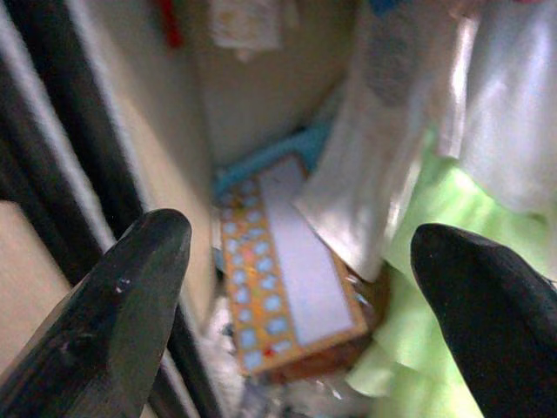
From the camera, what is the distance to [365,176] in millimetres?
575

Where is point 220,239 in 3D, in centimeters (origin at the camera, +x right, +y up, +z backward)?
(-12.7, -6.4, -73.6)

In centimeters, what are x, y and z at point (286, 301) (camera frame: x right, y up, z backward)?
(0.8, -15.6, -59.6)

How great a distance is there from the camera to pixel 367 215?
577 millimetres

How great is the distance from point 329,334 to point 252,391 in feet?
0.654

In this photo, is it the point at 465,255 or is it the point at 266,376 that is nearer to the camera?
the point at 465,255

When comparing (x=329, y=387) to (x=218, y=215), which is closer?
(x=329, y=387)

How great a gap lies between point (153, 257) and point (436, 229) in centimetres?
7.0

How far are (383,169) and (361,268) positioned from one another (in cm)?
16.2

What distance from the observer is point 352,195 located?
1.975 ft

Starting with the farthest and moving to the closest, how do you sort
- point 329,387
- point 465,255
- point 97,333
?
point 329,387, point 465,255, point 97,333

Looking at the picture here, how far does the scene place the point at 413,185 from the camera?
48.7cm

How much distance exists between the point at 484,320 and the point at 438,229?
2.8 centimetres

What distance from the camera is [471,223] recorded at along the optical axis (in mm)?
426

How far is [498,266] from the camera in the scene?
0.230 feet

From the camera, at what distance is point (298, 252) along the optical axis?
0.629m

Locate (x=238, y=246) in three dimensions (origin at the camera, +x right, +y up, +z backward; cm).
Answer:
(-8.5, -7.3, -70.1)

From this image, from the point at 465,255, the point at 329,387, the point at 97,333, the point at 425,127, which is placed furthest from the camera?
the point at 329,387

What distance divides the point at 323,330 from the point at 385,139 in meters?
0.299

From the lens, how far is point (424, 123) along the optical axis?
1.342ft

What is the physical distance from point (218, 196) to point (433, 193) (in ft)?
1.552

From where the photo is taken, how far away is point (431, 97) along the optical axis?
1.274ft

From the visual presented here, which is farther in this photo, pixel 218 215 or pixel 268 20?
pixel 218 215
